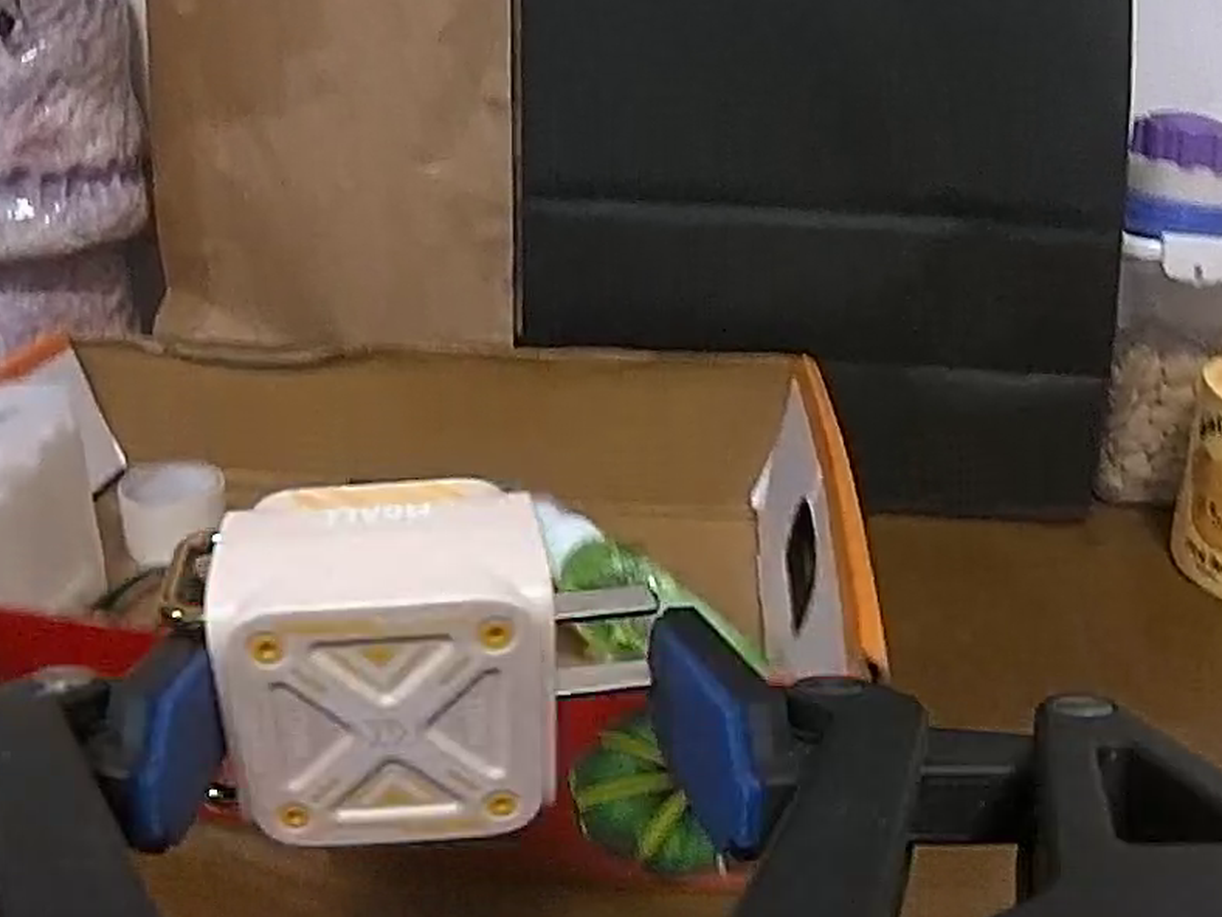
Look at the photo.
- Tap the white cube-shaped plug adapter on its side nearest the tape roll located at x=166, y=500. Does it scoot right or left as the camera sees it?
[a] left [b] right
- [b]
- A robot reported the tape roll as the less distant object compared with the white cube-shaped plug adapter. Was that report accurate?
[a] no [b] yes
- [a]
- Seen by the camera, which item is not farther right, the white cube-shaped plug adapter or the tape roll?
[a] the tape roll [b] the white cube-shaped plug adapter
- [a]
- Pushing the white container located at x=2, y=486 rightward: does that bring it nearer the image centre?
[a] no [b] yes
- [b]
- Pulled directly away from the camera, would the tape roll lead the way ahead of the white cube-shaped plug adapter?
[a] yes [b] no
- [a]
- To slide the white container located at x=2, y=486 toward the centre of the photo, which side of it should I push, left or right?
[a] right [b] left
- [b]
